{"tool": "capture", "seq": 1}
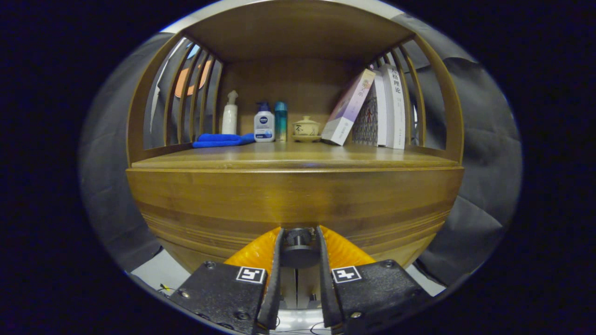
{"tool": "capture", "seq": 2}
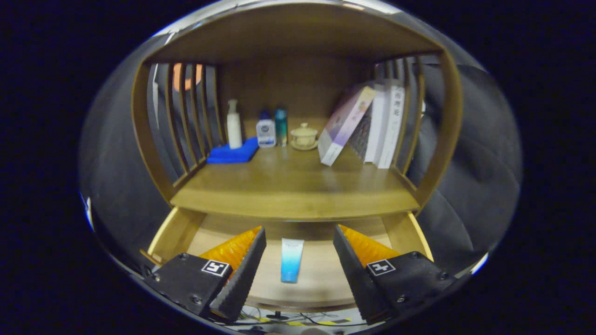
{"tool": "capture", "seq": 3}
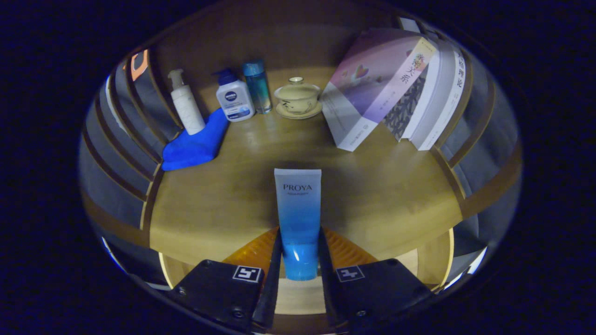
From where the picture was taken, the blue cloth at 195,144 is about 21.6 cm away.
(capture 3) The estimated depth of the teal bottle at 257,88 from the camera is 24.4 cm.
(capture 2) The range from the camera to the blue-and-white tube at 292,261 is 23.1 cm.
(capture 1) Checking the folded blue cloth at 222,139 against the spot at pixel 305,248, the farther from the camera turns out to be the folded blue cloth at 222,139.
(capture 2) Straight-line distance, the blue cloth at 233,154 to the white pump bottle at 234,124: 13.5 cm.
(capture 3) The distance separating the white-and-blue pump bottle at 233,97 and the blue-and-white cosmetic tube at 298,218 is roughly 27.1 cm.
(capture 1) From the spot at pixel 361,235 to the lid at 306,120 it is 34.9 cm.
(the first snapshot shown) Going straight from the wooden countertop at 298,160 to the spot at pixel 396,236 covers 18.2 cm.
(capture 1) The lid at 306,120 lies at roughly 39.4 cm from the camera.
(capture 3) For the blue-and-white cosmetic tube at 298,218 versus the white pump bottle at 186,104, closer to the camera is the blue-and-white cosmetic tube.
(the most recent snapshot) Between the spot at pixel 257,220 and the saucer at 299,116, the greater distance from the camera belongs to the saucer at 299,116.
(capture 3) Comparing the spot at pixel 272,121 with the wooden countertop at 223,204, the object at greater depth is the spot at pixel 272,121.
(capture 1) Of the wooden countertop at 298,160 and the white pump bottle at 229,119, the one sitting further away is the white pump bottle.
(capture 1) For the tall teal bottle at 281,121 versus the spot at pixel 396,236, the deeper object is the tall teal bottle at 281,121.
